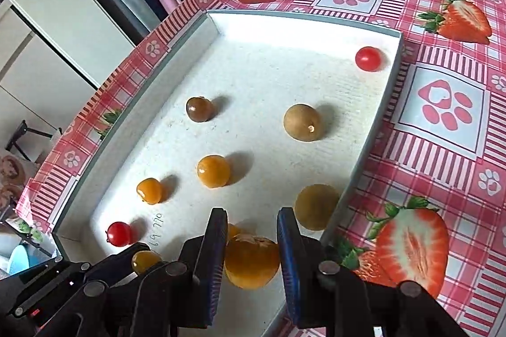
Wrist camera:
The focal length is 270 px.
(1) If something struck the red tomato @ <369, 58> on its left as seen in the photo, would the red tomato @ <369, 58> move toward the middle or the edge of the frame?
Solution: the edge
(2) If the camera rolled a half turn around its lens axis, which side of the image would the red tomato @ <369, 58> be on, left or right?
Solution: left
